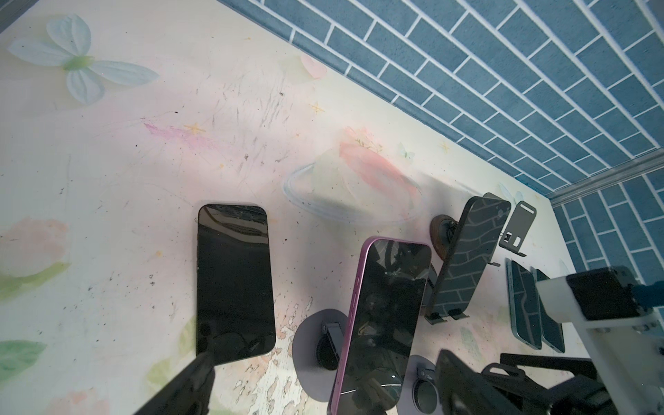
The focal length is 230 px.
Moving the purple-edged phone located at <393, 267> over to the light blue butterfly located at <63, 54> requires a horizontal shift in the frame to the left.
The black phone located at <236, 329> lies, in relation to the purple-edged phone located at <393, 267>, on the left side of it in the image.
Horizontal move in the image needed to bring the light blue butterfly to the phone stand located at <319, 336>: right.
